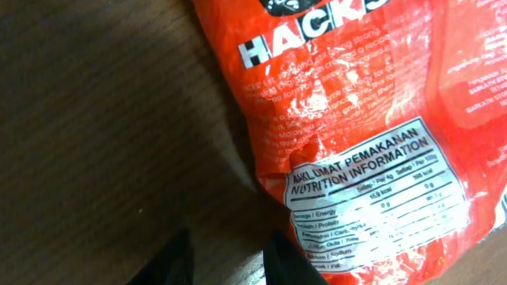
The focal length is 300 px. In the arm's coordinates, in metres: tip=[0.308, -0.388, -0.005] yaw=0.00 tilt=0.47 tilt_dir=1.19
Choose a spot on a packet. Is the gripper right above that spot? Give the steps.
Packet: pixel (365, 59)
Spot straight below the gripper: (222, 241)
Gap right in the image ≈ 0.028 m
Gap up in the image ≈ 0.054 m
Image right, in the arm's axes = (cos(yaw), sin(yaw)) = (cos(0.00), sin(0.00)) = (1.000, 0.000)
Image up, in the arm's axes = (-sin(yaw), cos(yaw)) = (0.000, 1.000)
Move = gap right · image right + gap up · image up = 0.028 · (1.000, 0.000) + 0.054 · (0.000, 1.000) = (0.028, 0.054) m
Goal = tip + move = (0.308, -0.388) + (0.028, 0.054) = (0.336, -0.334) m
Distance to move = √(0.028² + 0.054²) = 0.061 m
Lined up (within 0.02 m)? 0.061 ≥ 0.02, so no
